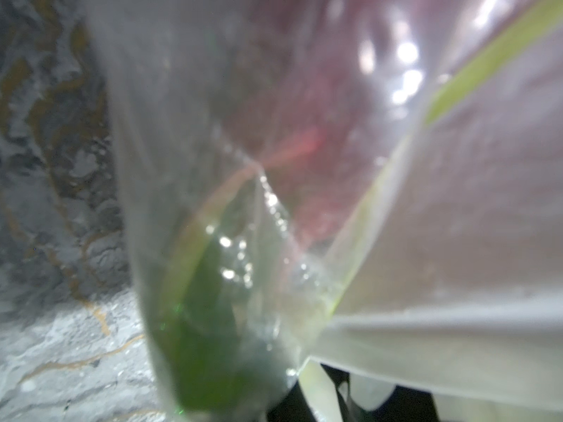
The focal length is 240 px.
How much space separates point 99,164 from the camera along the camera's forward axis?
0.072m

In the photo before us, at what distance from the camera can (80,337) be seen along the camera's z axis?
0.091 metres

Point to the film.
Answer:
[445, 218]

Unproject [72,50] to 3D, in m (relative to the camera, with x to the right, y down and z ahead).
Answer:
(-0.057, -0.041, 0.059)

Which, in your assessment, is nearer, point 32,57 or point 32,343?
point 32,57

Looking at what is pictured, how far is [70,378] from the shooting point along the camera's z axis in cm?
9.6

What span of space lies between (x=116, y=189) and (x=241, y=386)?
69mm

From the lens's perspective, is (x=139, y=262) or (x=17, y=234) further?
(x=139, y=262)

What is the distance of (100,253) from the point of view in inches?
3.24

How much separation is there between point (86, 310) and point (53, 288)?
0.014 metres

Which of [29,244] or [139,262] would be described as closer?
[29,244]

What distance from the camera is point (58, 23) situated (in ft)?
0.183

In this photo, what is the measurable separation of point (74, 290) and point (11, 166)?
0.045m

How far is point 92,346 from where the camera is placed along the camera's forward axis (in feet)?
0.312

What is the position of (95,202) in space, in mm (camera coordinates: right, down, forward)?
(-63, -3, 75)

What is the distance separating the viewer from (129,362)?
0.106 meters

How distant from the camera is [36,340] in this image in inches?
3.30

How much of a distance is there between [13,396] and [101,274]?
2.31 inches
